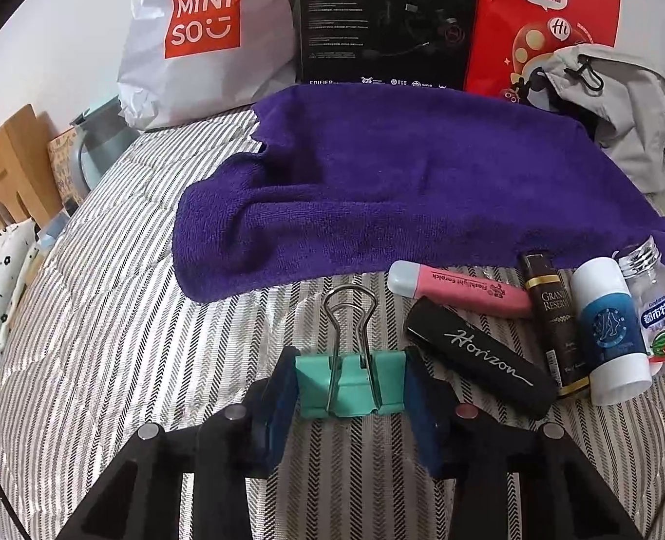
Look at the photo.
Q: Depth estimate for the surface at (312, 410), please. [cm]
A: 10.9 centimetres
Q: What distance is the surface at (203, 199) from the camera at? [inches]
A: 5.2 inches
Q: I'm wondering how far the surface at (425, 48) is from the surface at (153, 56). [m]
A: 0.321 metres
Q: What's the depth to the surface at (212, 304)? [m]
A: 0.147 metres
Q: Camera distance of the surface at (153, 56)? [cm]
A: 23.0 centimetres
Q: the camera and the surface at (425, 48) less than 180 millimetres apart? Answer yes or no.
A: No
